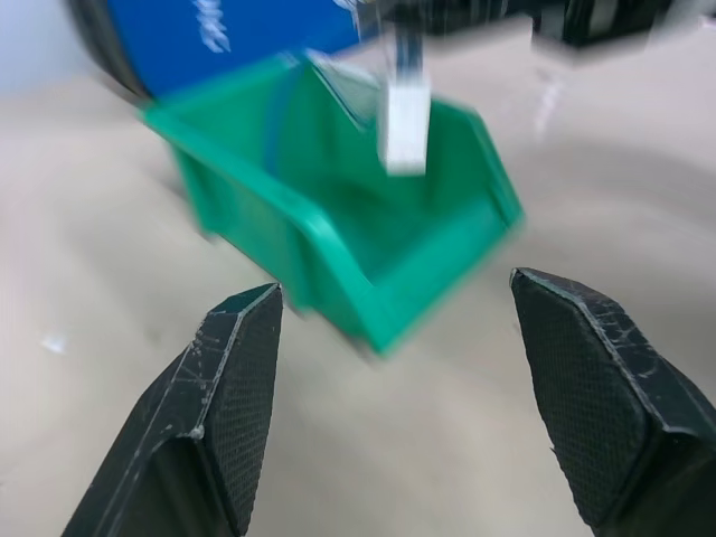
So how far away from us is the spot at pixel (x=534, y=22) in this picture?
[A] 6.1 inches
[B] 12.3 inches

[A] 6.1 inches

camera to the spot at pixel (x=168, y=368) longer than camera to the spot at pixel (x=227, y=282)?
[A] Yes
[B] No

[B] No

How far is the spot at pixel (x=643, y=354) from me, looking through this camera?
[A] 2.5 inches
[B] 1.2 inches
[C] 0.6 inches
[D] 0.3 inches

[A] 2.5 inches

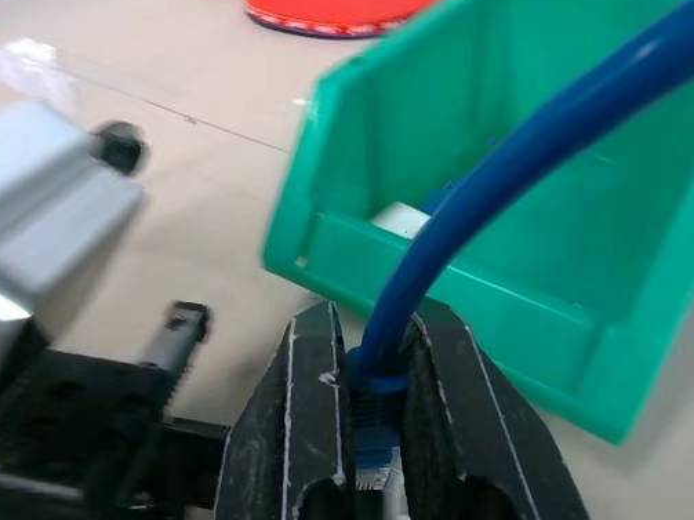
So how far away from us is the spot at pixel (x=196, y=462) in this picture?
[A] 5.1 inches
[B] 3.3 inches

[A] 5.1 inches

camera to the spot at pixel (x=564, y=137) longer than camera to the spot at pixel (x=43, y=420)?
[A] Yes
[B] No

[B] No

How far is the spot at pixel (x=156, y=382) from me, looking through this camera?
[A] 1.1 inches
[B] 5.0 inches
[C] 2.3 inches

[B] 5.0 inches

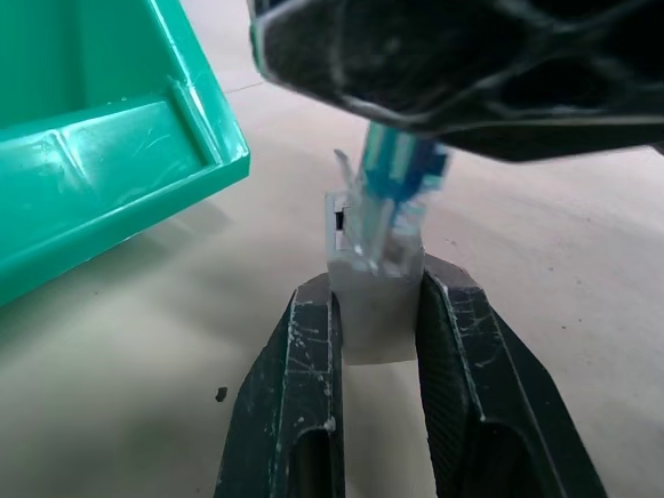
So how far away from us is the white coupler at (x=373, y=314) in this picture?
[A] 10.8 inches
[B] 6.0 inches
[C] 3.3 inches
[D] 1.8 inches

[C] 3.3 inches

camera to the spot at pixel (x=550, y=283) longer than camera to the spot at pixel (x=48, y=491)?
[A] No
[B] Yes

[B] Yes

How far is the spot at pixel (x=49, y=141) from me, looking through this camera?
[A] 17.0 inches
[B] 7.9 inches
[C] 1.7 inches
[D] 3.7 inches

[D] 3.7 inches

